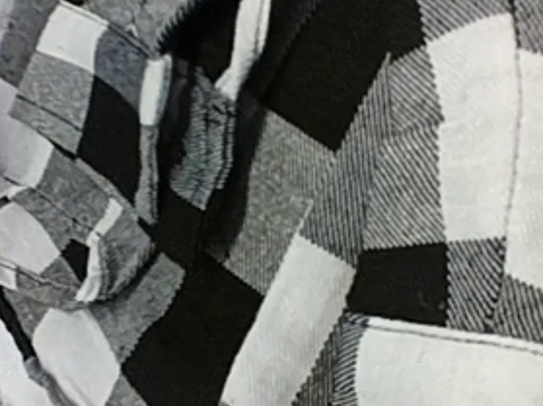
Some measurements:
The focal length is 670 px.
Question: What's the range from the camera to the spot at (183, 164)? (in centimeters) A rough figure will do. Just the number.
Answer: 15

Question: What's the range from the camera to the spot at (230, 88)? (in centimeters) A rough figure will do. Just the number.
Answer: 14

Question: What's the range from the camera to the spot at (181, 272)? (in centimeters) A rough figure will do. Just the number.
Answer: 17

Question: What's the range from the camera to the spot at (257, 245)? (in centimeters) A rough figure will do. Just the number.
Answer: 15

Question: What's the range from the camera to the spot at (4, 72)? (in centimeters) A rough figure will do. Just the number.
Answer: 22

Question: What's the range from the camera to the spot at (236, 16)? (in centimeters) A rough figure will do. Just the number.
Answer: 14

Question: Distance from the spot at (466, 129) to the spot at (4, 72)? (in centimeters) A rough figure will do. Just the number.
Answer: 17

